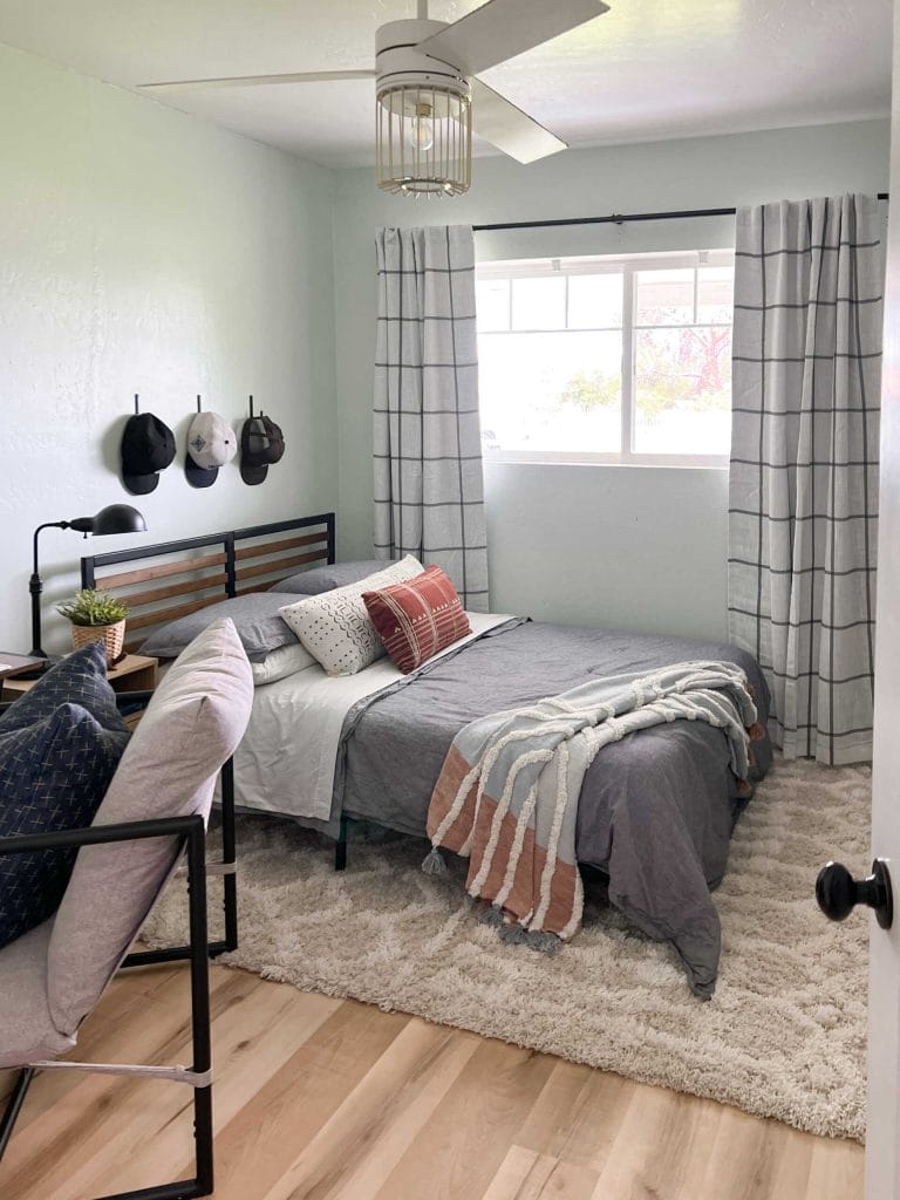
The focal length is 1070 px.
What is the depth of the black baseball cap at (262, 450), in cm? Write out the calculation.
Opposite edges: (260, 413), (260, 484)
Actual size ~ 30.3 cm
Apparent size = 484 - 413 = 71 px
Depth = focal length * actual size / apparent size = 1070 * 30.3 / 71 = 456.6 cm
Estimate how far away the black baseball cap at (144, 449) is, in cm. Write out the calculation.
Opposite edges: (146, 412), (146, 495)
Actual size ~ 29.6 cm
Apparent size = 495 - 412 = 83 px
Depth = focal length * actual size / apparent size = 1070 * 29.6 / 83 = 381.6 cm
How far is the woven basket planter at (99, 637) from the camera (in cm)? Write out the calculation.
Opposite edges: (72, 640), (124, 640)
Actual size ~ 16.9 cm
Apparent size = 124 - 72 = 52 px
Depth = focal length * actual size / apparent size = 1070 * 16.9 / 52 = 347.8 cm
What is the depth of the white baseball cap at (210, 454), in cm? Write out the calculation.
Opposite edges: (210, 411), (206, 488)
Actual size ~ 30.0 cm
Apparent size = sqrt((210 - 206)**2 + (488 - 411)**2) = 77 px
Depth = focal length * actual size / apparent size = 1070 * 30.0 / 77 = 416.9 cm
